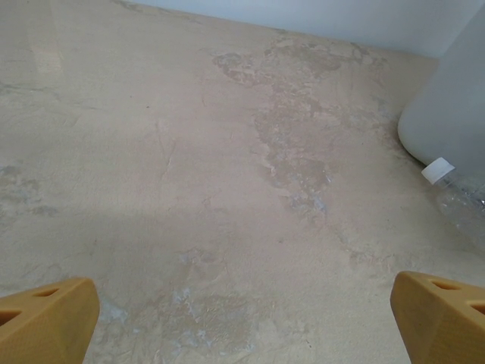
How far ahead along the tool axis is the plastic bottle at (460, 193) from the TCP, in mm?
282 mm
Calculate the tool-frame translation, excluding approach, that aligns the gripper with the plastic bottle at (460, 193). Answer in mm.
297 mm right, 119 mm down
